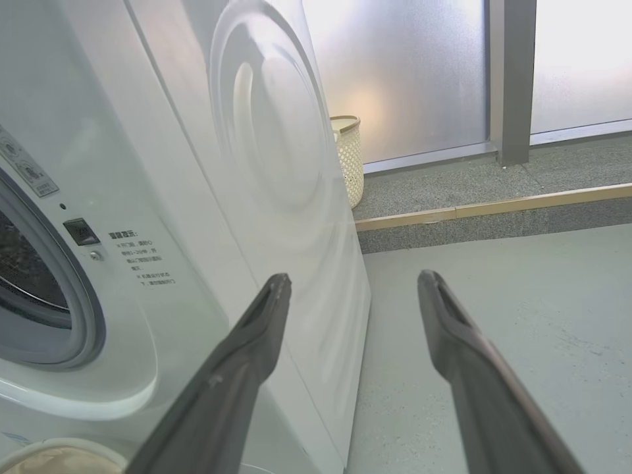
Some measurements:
**Question:** How much more remote from the camera is the surface at (x=382, y=81) than the surface at (x=239, y=288)? Give it in metres. Return JSON.
**Answer:** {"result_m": 0.779}

**Question:** Can you measure the raised step at (x=526, y=198) to the surface at (x=259, y=373)? Give it in metres. Return JSON.
**Answer:** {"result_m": 0.976}

**Question:** Tell me if the surface at (x=101, y=28) is beyond 0.44 m from the camera. Return JSON.
**Answer:** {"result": false}

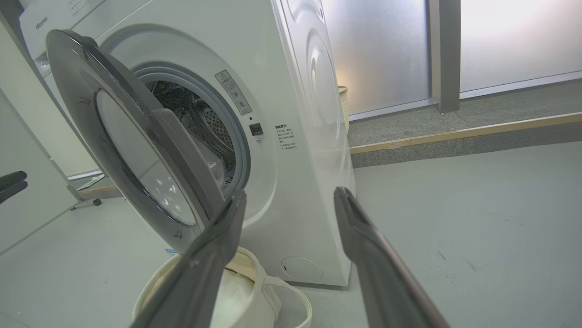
**Question:** How much more remote from the camera is the surface at (x=39, y=179) than the raised kerb at (x=455, y=134)? Give it in metres. Return JSON.
**Answer:** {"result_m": 0.805}

**Question:** Can you measure the surface at (x=273, y=263) to the raised kerb at (x=455, y=134)? Give it in metres. Return JSON.
**Answer:** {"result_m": 0.940}

**Question:** Tell me if the surface at (x=315, y=20) is beyond 1 m from the camera. Return JSON.
**Answer:** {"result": false}

